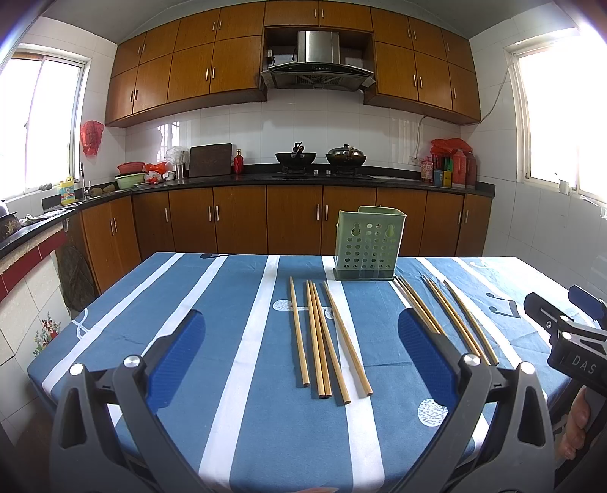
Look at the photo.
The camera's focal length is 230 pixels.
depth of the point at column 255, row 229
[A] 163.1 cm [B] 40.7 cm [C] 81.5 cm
[A] 163.1 cm
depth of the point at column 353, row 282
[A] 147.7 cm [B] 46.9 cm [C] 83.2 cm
[B] 46.9 cm
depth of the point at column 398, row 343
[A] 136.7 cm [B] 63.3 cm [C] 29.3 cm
[C] 29.3 cm
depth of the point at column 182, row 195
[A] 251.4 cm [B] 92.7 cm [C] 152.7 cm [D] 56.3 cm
[C] 152.7 cm
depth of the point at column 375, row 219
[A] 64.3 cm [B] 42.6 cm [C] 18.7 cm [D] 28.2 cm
[B] 42.6 cm
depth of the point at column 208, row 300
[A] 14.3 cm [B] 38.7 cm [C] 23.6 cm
[B] 38.7 cm
